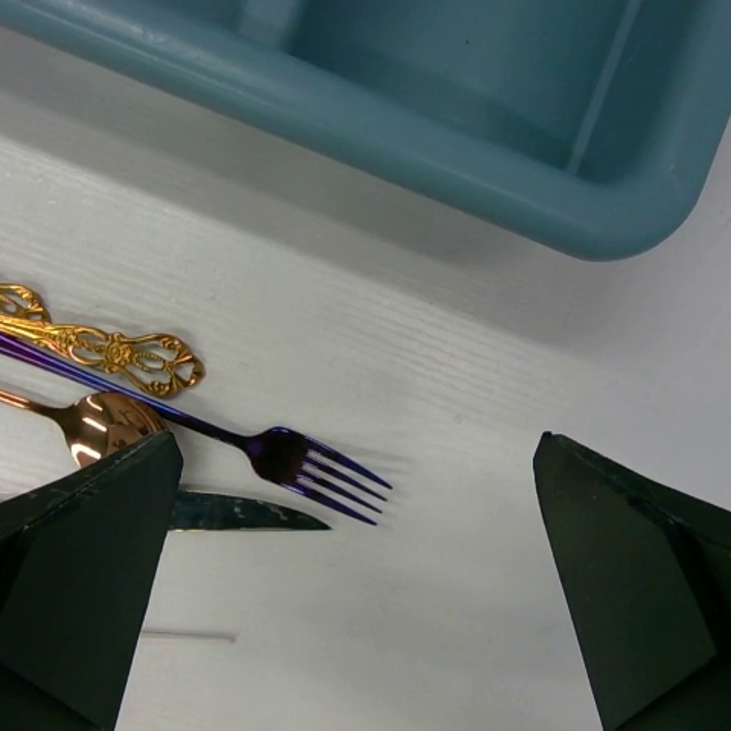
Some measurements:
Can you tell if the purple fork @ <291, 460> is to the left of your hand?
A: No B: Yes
B: Yes
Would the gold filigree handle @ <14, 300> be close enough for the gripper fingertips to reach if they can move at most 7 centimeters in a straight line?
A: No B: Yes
A: No
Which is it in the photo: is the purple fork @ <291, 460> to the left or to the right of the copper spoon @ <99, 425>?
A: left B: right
B: right
